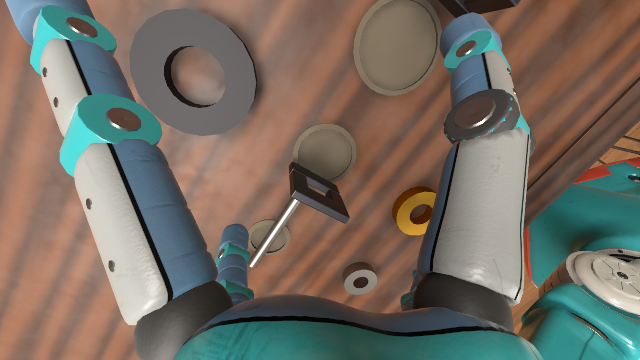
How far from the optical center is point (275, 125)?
12.43 inches

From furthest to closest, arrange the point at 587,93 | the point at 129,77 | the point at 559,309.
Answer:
the point at 587,93
the point at 559,309
the point at 129,77

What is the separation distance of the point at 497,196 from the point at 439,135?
13.17 inches

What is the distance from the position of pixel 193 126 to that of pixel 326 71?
6.37 inches

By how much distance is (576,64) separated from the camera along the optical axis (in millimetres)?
333

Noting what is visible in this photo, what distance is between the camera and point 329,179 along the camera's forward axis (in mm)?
353

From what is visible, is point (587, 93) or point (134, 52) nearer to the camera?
point (134, 52)

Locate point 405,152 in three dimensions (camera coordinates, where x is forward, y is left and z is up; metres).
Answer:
(0.354, -0.117, 0.038)

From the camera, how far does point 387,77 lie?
30.7 cm

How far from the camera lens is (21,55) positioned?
10.01 inches

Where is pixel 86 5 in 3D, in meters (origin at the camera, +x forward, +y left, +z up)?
(0.066, 0.060, 0.045)

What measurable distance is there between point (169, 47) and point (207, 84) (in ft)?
0.155

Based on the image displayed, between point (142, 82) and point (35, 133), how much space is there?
0.144 metres

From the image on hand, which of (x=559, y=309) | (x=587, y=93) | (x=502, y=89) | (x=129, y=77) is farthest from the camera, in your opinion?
(x=587, y=93)

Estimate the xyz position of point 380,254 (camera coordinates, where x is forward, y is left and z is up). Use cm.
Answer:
(42.8, -10.0, -12.3)

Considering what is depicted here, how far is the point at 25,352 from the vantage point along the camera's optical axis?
0.418 meters

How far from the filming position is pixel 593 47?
0.326 meters

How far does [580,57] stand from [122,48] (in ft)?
1.762

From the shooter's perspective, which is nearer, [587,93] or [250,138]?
[250,138]

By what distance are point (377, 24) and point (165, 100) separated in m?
0.241

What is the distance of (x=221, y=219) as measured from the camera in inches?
14.22

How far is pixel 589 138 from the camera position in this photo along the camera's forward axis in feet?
1.240

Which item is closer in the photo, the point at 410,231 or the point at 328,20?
the point at 328,20
